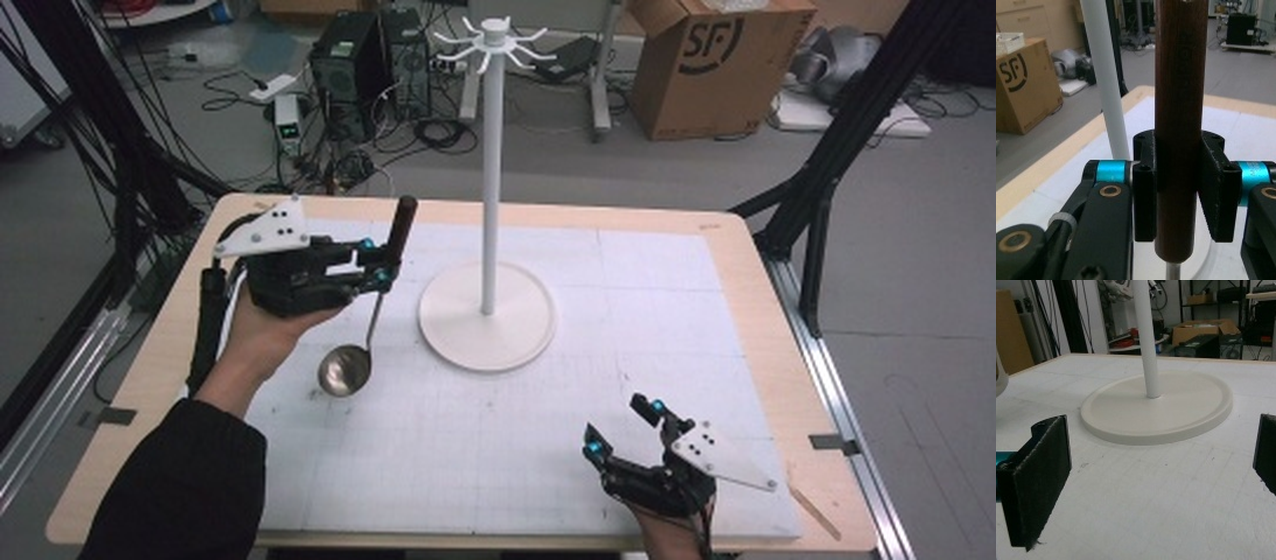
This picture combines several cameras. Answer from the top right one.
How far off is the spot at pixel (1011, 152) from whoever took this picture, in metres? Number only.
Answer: 1.67
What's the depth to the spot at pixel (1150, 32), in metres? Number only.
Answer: 4.10
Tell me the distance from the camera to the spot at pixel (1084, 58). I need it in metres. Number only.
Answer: 2.63
